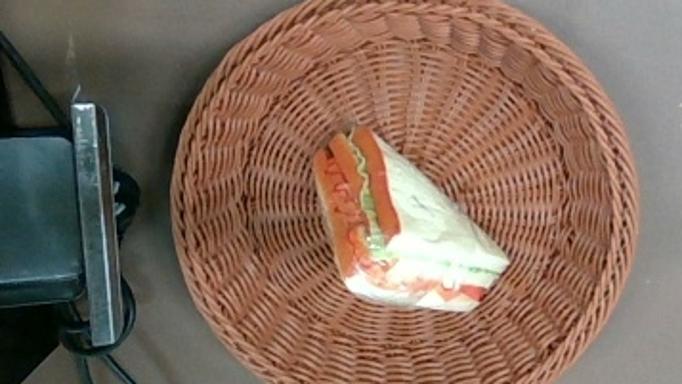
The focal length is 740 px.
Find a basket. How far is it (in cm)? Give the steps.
Pixel: (270, 88)
Edge pixels: (170, 205), (639, 205)
Span in pixels = 639 - 170 = 469 px
True span: about 29.4 cm
Distance from the camera = focal length * true span / span in pixels = 740 * 29.4 / 469 = 46.4 cm
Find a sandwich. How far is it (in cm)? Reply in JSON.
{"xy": [402, 220], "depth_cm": 39.7}
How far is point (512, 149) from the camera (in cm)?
49.4
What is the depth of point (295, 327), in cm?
52.8
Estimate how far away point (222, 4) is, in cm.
49.2
